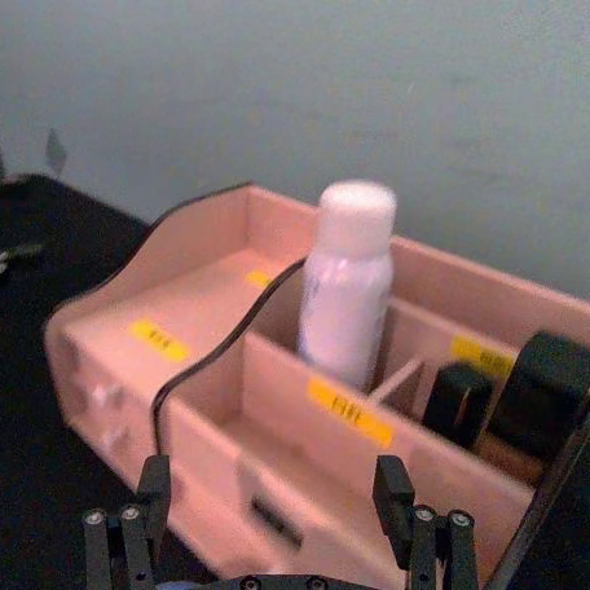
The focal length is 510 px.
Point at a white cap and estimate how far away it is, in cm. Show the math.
Location: (357, 216)
Edge pixels: (353, 255), (360, 179)
Size in the image = √((360 - 353)² + (255 - 179)²) = 76 px
Actual size ≈ 3.7 cm
Distance = focal length × actual size / size in the image = 510 × 3.7 / 76 = 24.8 cm
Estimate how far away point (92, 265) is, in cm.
58.1
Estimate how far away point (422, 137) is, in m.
0.385
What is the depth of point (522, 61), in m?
0.321
